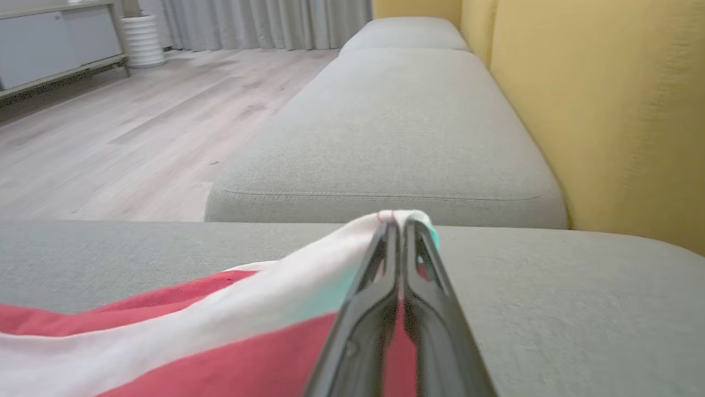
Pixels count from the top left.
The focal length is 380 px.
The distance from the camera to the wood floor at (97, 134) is 186.5 cm.
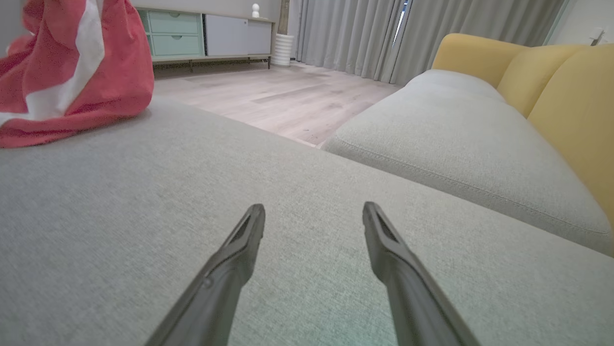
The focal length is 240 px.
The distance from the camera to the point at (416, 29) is 301.5 cm.
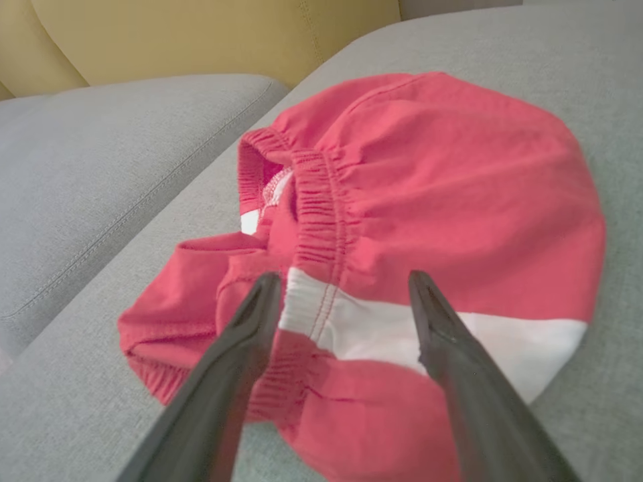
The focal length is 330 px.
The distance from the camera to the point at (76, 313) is 24.9 cm.
